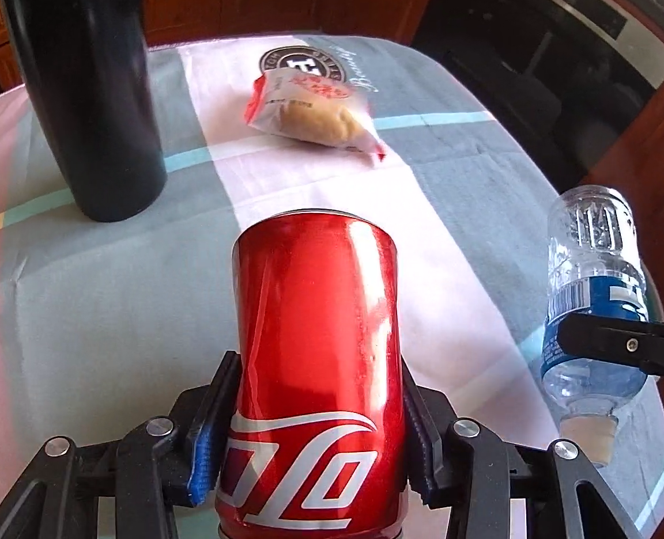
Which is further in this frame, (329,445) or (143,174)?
(143,174)

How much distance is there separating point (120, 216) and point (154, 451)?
0.163m

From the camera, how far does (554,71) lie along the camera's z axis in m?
0.549

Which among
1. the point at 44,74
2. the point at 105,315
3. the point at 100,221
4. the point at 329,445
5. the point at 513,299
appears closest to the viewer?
the point at 329,445

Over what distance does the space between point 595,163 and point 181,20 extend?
128.2cm

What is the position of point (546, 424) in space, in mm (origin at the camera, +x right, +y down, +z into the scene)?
(140, 98, 182)

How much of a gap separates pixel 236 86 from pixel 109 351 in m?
0.232

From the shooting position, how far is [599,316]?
4.84 inches

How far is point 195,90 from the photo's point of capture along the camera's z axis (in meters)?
0.253

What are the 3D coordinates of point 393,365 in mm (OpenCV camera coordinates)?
(16, 25, 89)

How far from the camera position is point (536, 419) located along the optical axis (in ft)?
0.598

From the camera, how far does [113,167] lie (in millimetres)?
154

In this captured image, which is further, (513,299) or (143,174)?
(513,299)

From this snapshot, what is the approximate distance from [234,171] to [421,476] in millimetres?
205

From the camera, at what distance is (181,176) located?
0.210 m

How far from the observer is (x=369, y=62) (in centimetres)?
33.5

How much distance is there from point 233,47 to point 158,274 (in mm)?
251

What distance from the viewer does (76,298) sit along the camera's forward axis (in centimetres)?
15.5

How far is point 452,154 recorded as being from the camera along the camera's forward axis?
0.282 metres

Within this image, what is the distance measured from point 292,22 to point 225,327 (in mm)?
1397

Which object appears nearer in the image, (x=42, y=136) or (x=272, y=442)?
(x=272, y=442)

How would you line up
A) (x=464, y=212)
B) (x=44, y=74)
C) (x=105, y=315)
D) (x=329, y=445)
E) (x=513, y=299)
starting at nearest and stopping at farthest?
(x=329, y=445), (x=44, y=74), (x=105, y=315), (x=513, y=299), (x=464, y=212)

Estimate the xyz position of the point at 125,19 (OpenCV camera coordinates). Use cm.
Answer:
(-8.5, -10.7, 10.3)
